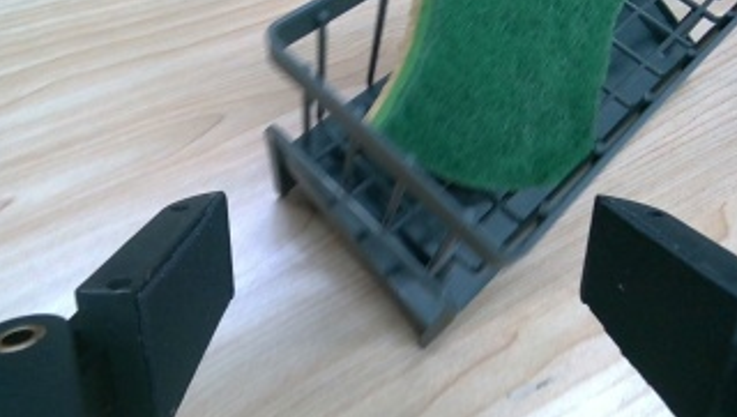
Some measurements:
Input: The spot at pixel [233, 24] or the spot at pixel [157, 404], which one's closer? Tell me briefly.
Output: The spot at pixel [157, 404], it seems.
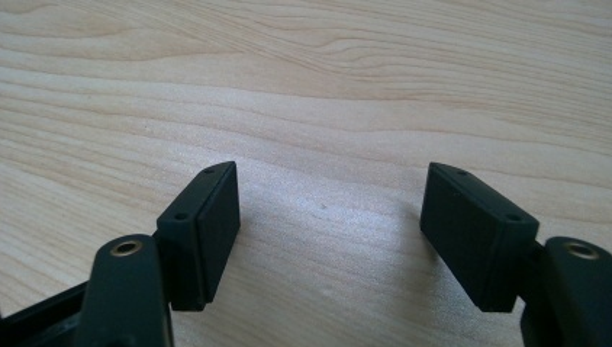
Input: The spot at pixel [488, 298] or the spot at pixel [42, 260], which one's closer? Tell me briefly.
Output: The spot at pixel [488, 298], it seems.
